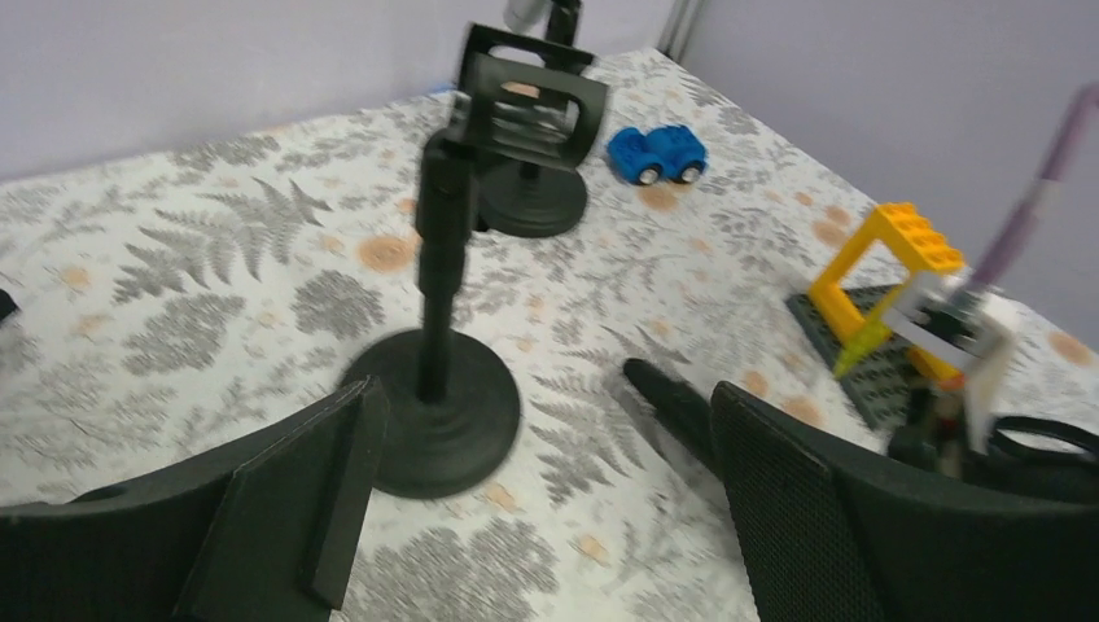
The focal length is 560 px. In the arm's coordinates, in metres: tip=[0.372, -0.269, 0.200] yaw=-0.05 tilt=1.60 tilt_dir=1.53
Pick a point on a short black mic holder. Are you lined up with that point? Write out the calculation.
Short black mic holder: at (447, 381)
Going straight down, the gripper lands at: (472, 589)
Gap right in the picture: about -0.028 m
Gap up in the picture: about 0.101 m
Picture right, in the arm's axes = (cos(yaw), sin(yaw)) = (cos(-0.05), sin(-0.05)) = (0.999, -0.050)
Picture up, in the arm's axes = (-sin(yaw), cos(yaw)) = (0.050, 0.999)
Move = gap right * picture right + gap up * picture up = -0.028 * (0.999, -0.050) + 0.101 * (0.050, 0.999) = (-0.023, 0.102) m
New position = tip + move = (0.372, -0.269) + (-0.023, 0.102) = (0.349, -0.167) m
Length of the move = sqrt((-0.023)^2 + 0.102^2) = 0.105 m
Lined up (within 0.02 m)? 0.105 >= 0.02, so no
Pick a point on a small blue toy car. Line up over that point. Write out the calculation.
Small blue toy car: at (665, 154)
Going straight down, the gripper lands at: (472, 589)
Gap right in the picture: about 0.142 m
Gap up in the picture: about 0.386 m
Picture right, in the arm's axes = (cos(yaw), sin(yaw)) = (cos(-0.05), sin(-0.05)) = (0.999, -0.050)
Picture up, in the arm's axes = (-sin(yaw), cos(yaw)) = (0.050, 0.999)
Move = gap right * picture right + gap up * picture up = 0.142 * (0.999, -0.050) + 0.386 * (0.050, 0.999) = (0.161, 0.379) m
New position = tip + move = (0.372, -0.269) + (0.161, 0.379) = (0.533, 0.110) m
Length of the move = sqrt(0.161^2 + 0.379^2) = 0.412 m
Lined up to begin with (within 0.02 m)? 0.412 >= 0.02, so no
